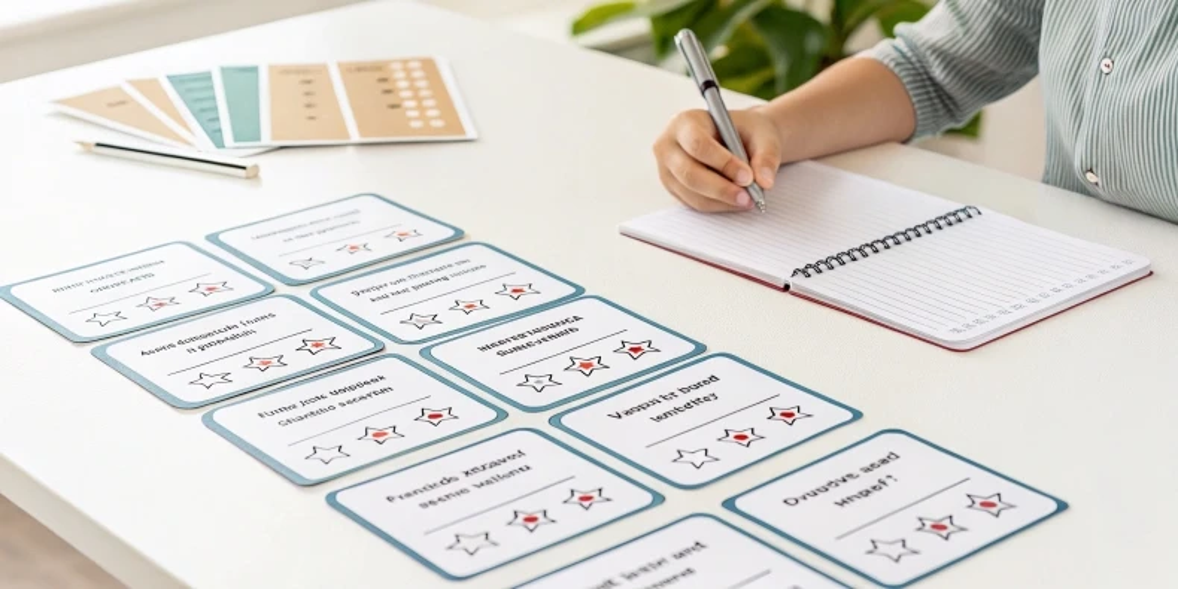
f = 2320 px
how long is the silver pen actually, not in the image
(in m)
approximately 0.13 m

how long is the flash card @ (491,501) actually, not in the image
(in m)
approximately 0.17 m

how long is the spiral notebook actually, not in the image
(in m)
approximately 0.33 m

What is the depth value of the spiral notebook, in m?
approximately 1.45 m

